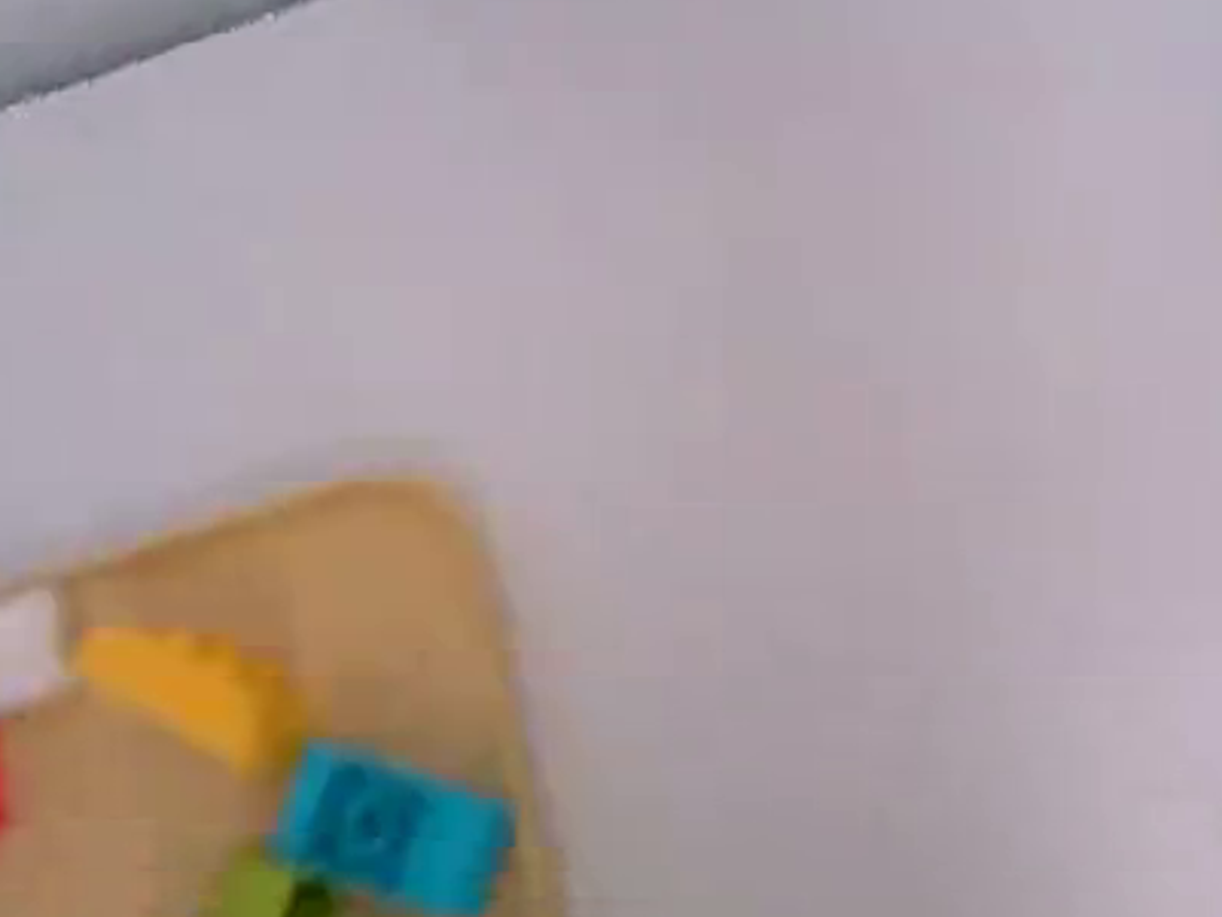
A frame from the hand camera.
The longest visible dimension of the yellow block located at (199, 696) is 2.4 inches.
The width of the yellow block located at (199, 696) is 1.2 inches.
Seen from the camera, the yellow block located at (199, 696) lies at a depth of 12.3 inches.
